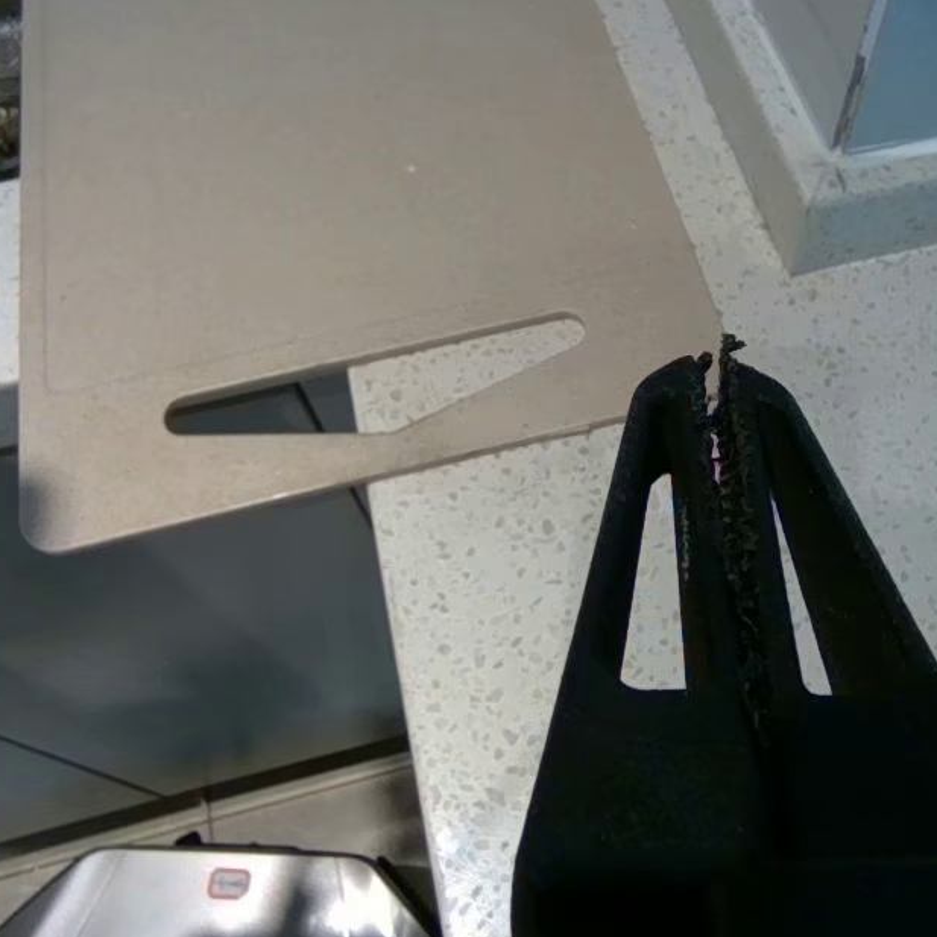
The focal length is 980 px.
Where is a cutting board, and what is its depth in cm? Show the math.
Position in the image: (340, 186)
Endpoints: (22, 214), (678, 214)
Apparent size = 678 - 22 = 656 px
True size ~ 26.2 cm
Distance from the camera = focal length * true size / apparent size = 980 * 26.2 / 656 = 39.1 cm
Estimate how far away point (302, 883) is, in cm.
87.5
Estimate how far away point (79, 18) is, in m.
0.437
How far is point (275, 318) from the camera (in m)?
0.368
